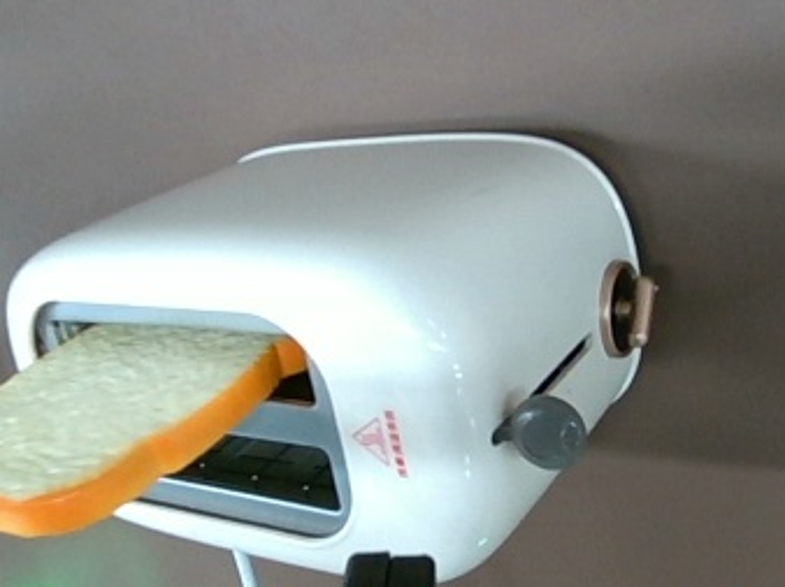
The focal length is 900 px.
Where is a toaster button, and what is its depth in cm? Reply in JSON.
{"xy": [542, 430], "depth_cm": 27.4}
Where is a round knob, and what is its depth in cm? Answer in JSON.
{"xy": [625, 312], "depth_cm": 35.8}
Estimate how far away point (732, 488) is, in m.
0.414
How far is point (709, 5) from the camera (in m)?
0.342
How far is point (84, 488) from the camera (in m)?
0.267
